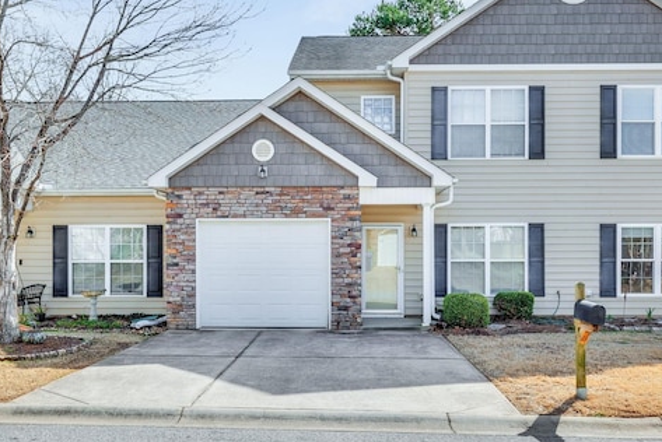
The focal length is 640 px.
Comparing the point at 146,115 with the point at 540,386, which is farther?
the point at 146,115

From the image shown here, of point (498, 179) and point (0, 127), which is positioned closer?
point (0, 127)

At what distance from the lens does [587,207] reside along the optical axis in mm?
14351

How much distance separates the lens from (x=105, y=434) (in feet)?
21.6

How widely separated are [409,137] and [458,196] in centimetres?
173

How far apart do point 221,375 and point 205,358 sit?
1188mm

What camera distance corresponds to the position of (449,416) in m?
7.00

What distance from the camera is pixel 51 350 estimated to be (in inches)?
404

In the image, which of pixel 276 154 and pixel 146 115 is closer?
pixel 276 154

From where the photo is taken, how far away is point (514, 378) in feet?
28.3

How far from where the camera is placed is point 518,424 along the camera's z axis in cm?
682

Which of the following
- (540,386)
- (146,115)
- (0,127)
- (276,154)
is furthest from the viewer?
(146,115)

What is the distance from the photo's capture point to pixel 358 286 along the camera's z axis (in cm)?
1270

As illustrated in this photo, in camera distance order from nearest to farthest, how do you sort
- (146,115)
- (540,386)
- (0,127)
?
(540,386), (0,127), (146,115)

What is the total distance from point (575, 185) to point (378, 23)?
2509 centimetres

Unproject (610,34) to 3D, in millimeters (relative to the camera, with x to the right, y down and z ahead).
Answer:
(6256, -4180, 14142)

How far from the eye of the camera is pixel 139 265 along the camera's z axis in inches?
582

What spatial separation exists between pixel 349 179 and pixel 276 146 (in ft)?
5.23

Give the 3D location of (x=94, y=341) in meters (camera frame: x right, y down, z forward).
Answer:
(-4.18, 2.13, 11.33)

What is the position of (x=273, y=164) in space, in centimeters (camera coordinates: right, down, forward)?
(-114, -113, 1266)

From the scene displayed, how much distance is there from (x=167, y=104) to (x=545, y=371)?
13575 mm

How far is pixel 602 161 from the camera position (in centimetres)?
1431

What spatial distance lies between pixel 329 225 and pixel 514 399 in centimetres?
596
